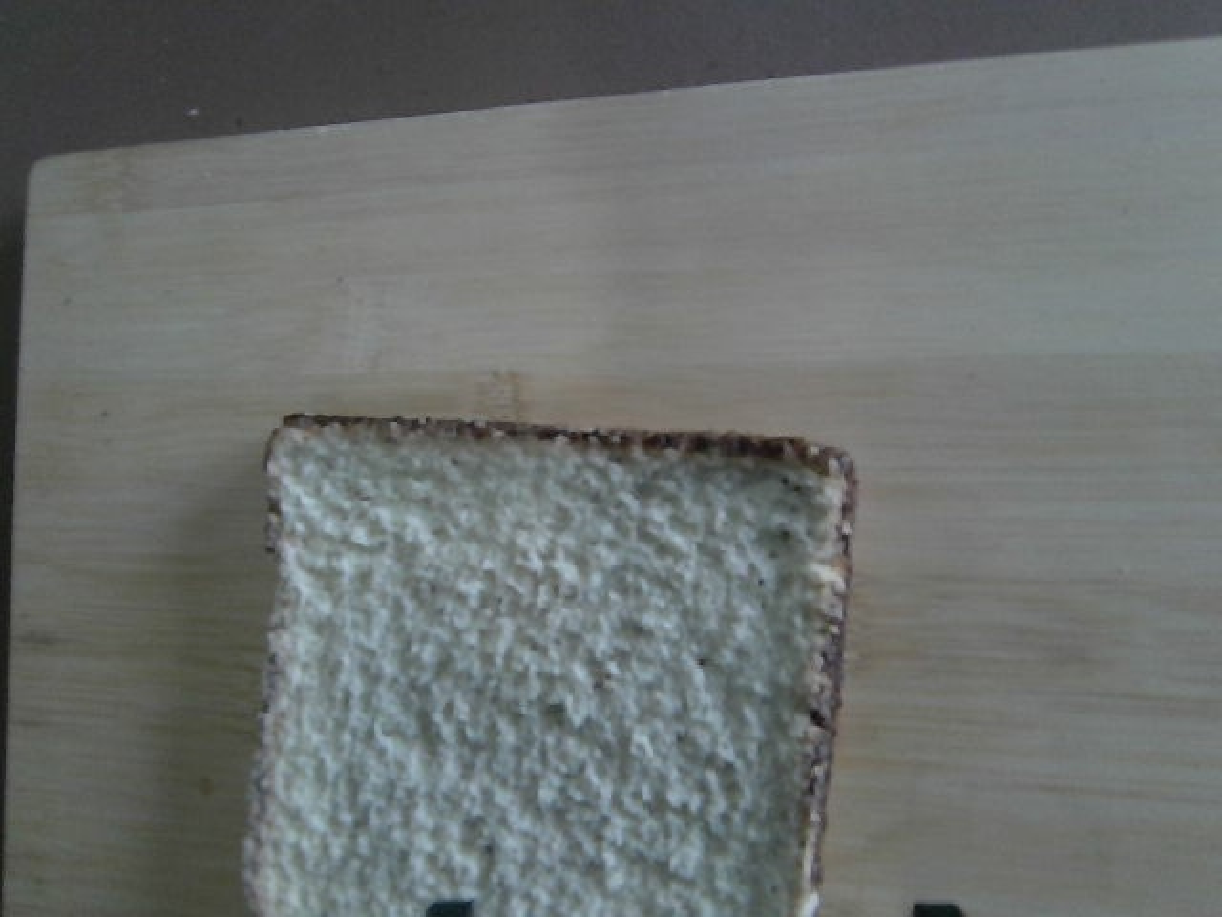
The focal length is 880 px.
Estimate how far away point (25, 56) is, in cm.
22.5
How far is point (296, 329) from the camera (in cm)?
18.8
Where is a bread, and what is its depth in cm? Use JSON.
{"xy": [554, 669], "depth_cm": 16.1}
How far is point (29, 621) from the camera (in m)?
0.20
